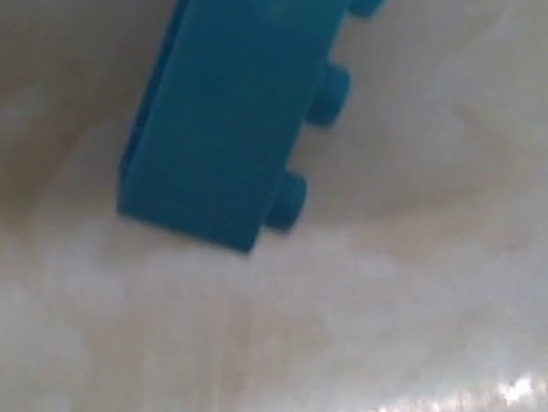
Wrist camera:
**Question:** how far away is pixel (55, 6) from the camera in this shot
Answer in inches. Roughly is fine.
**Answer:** 4 inches

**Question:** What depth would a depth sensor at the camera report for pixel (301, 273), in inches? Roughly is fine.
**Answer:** 5 inches

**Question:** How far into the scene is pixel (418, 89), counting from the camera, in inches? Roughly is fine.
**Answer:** 5 inches

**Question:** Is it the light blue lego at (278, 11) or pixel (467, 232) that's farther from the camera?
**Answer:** Pixel (467, 232)

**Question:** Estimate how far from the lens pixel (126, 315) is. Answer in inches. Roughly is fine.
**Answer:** 5 inches

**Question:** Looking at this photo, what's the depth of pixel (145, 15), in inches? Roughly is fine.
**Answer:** 4 inches

